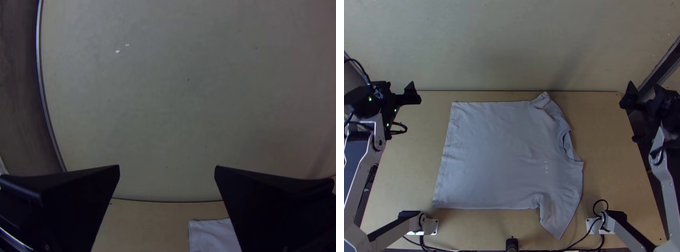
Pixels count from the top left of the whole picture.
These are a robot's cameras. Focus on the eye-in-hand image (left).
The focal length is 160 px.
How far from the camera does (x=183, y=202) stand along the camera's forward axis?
1.714ft

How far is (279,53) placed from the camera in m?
0.347

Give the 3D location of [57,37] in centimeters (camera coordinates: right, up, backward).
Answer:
(-35.1, 28.3, -36.6)

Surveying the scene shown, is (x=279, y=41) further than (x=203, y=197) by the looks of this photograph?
No

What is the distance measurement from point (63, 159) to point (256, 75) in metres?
0.697

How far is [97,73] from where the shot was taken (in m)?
0.404

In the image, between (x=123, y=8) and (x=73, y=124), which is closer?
(x=123, y=8)

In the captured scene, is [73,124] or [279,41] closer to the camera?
[279,41]

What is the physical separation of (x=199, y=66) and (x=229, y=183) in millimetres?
355

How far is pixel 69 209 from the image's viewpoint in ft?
0.160

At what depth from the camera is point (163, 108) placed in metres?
0.426

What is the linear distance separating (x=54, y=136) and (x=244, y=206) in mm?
609

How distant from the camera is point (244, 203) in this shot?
0.220ft

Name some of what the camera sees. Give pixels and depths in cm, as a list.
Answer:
- shirt (209, 235): 37.5 cm

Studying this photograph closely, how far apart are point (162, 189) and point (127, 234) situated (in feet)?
0.639

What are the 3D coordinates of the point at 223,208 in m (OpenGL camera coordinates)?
(0.185, -0.277, -0.467)

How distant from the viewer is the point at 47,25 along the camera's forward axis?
349 millimetres

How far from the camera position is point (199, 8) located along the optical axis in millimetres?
333
